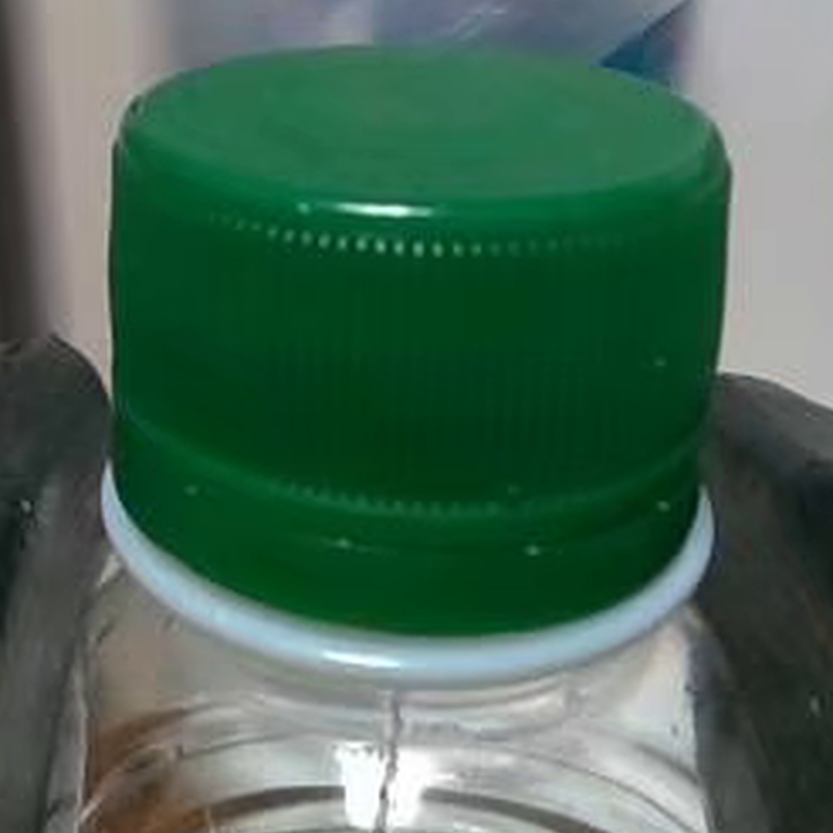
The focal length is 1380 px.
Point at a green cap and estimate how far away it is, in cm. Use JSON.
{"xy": [418, 275], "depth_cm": 5.9}
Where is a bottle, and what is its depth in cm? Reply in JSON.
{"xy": [313, 367], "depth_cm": 6.2}
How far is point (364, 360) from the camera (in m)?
0.06
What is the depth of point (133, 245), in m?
0.07
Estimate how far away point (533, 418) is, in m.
0.06
